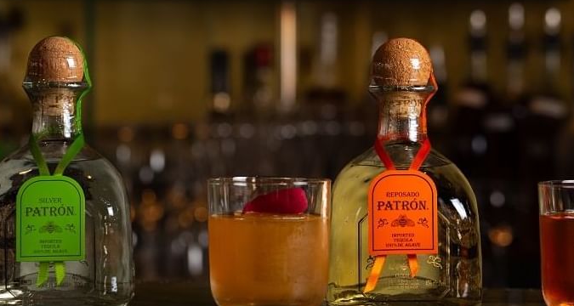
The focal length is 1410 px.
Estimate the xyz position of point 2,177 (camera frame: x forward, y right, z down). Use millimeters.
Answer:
(1035, -207, 18)

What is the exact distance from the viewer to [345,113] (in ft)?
8.66

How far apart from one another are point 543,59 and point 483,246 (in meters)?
0.39

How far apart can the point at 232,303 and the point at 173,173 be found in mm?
1651

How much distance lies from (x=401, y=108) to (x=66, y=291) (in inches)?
10.9

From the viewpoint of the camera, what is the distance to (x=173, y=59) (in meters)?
2.83

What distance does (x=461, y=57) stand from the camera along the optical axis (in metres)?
2.77

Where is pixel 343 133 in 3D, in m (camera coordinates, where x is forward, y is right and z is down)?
(2.60, 0.10, -0.04)

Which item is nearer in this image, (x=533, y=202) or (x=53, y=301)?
(x=53, y=301)

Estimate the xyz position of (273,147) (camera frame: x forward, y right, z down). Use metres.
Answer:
(2.58, -0.02, -0.01)

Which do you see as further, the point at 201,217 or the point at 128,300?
the point at 201,217

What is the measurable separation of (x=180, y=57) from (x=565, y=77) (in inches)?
30.0

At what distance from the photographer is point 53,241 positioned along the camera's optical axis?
1.02 m

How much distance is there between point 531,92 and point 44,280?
179 cm

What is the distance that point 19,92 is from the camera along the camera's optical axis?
2.77 meters

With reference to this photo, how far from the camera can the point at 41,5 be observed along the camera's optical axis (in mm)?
2777

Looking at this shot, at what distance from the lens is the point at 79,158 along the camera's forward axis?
104 cm

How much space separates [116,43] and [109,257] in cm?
181

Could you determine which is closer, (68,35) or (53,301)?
(53,301)

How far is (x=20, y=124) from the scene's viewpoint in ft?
9.00

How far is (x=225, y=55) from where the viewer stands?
261 centimetres
